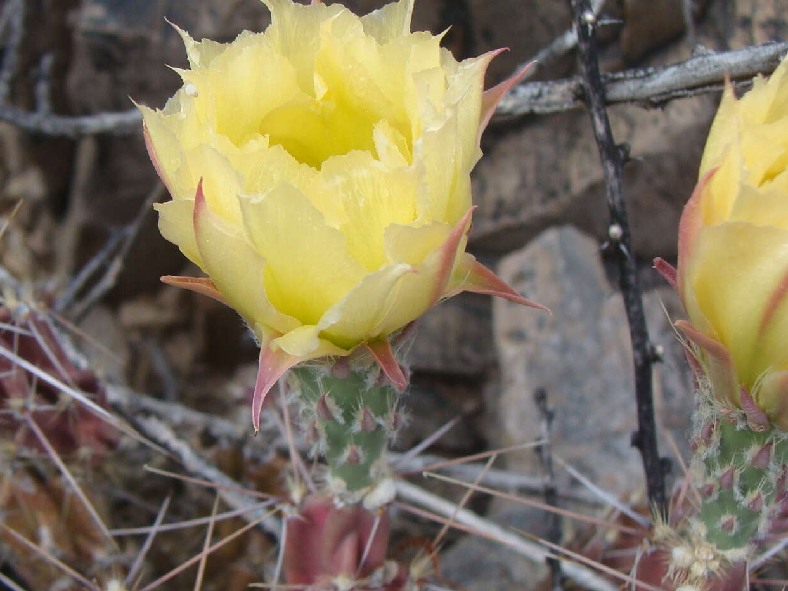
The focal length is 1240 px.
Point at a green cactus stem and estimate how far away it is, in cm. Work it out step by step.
Location: (350, 423)
Edge pixels: (333, 357), (371, 507)
Size in the image = √((371 − 333)² + (507 − 357)²) = 155 px
True size ≈ 2.0 cm
Depth = focal length × true size ÷ size in the image = 1240 × 2.0 ÷ 155 = 16.0 cm
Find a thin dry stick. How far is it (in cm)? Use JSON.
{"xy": [511, 106], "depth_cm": 19.4}
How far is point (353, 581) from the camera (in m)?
0.17
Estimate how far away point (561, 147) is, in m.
0.27
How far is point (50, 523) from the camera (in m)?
0.21
